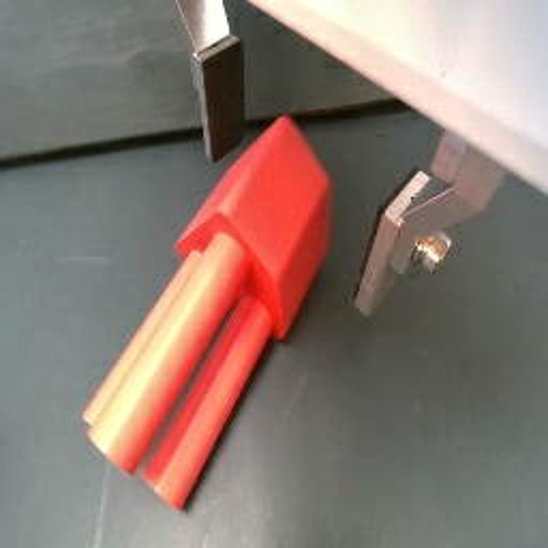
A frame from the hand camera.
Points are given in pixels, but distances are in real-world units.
(1) Based on this photo, what's the distance between point (125,527) and point (24,230)?
Solution: approximately 5.7 inches
(2) camera to point (24,230) distance pls
Solution: approximately 7.5 inches
(3) What's the camera depth reading for point (439,277)?
Solution: approximately 6.1 inches
